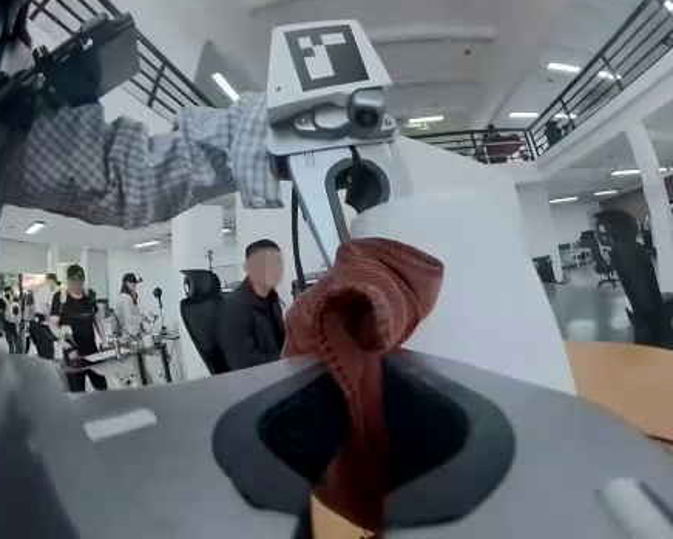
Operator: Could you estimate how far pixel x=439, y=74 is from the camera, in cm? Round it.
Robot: Pixel x=439, y=74 is at a depth of 350 centimeters.
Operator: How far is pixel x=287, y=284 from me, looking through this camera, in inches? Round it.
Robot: The distance between the lens and pixel x=287, y=284 is 105 inches.
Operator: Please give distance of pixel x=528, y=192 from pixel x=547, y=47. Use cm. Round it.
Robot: A string stretched from pixel x=528, y=192 to pixel x=547, y=47 would measure 307 centimeters.
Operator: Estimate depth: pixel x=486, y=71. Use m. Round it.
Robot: The camera sees pixel x=486, y=71 at a depth of 3.11 meters.
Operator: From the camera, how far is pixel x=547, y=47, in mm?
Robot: Seen from the camera, pixel x=547, y=47 lies at a depth of 1996 millimeters.
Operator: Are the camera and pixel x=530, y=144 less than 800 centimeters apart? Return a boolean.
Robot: True
